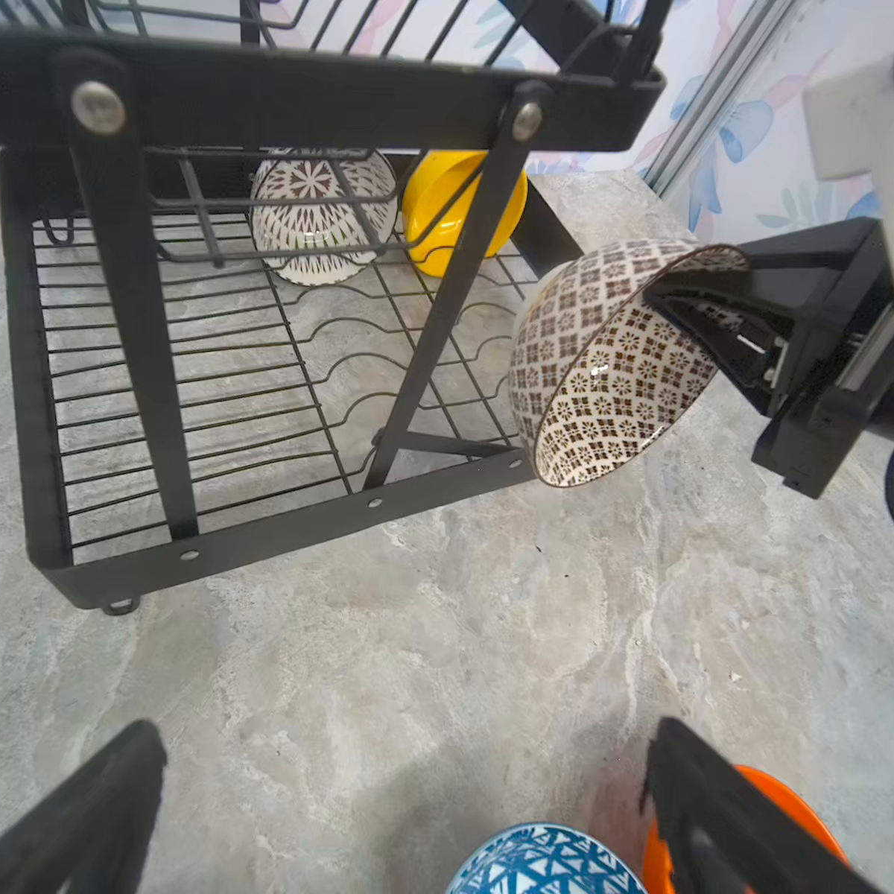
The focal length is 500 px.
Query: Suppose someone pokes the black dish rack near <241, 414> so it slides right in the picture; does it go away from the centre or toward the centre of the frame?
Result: Toward the centre.
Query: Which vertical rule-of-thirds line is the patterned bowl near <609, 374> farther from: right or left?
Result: Left.
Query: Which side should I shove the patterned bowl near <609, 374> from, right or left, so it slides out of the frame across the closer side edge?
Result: Left.
